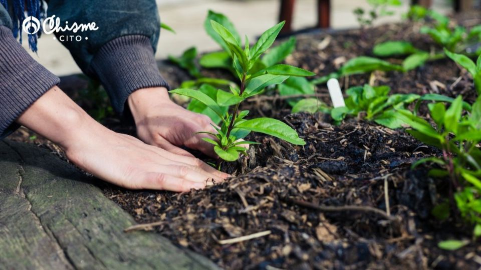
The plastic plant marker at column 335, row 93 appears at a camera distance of 1075 mm.
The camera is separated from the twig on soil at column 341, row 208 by 786 mm.
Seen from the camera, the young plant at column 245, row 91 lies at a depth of 864 mm.
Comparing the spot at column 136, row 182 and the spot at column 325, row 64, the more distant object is the spot at column 325, row 64.
